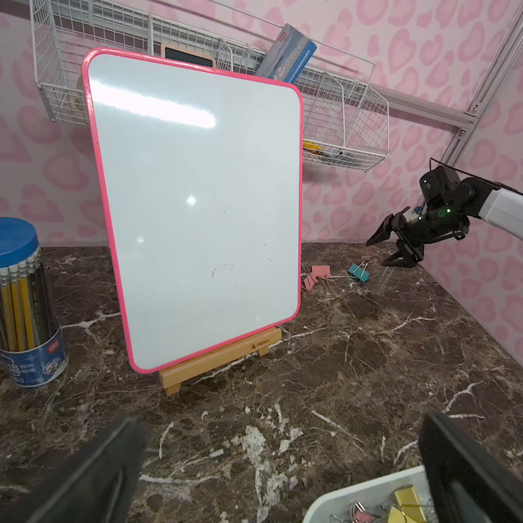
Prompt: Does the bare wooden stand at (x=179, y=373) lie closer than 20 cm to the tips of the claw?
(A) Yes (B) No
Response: B

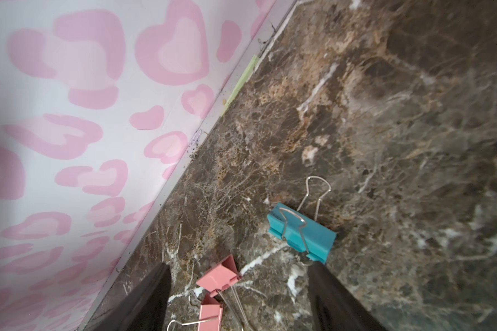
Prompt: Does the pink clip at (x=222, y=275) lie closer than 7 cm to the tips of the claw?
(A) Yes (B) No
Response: B

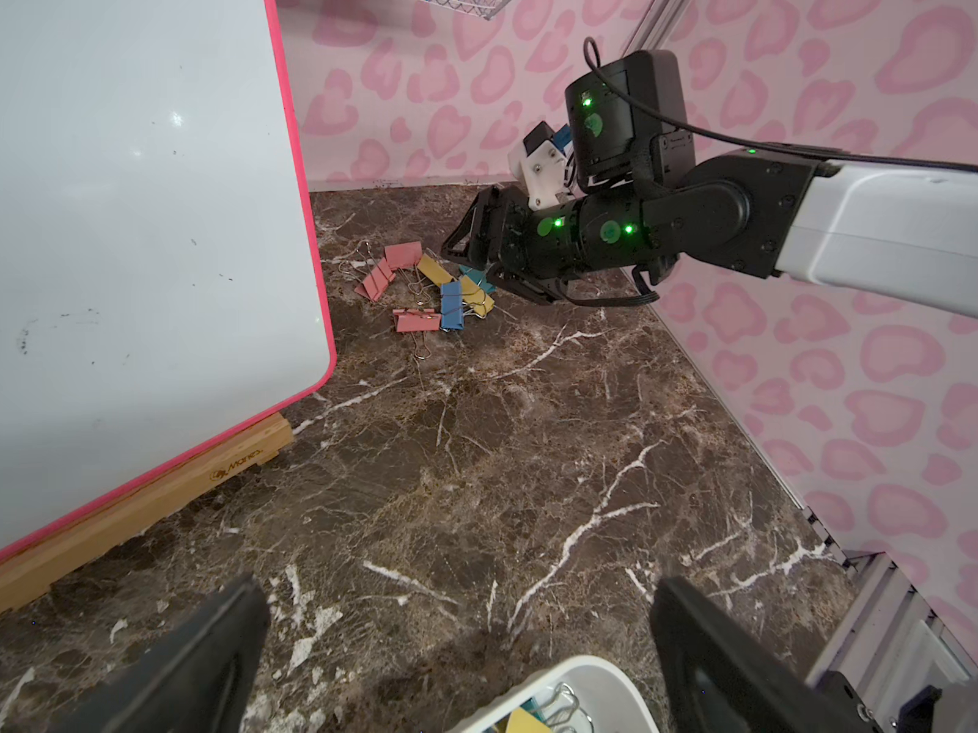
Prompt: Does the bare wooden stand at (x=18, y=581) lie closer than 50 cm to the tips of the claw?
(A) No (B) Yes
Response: B

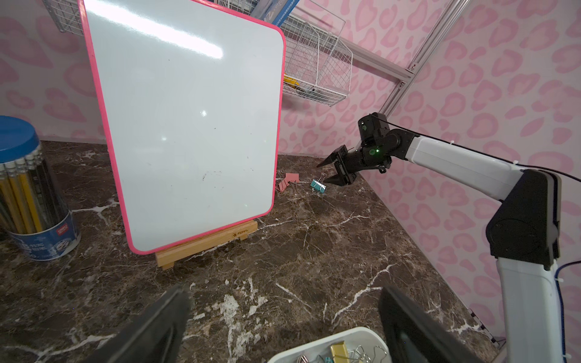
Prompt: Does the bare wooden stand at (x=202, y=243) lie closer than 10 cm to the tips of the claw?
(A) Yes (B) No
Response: B

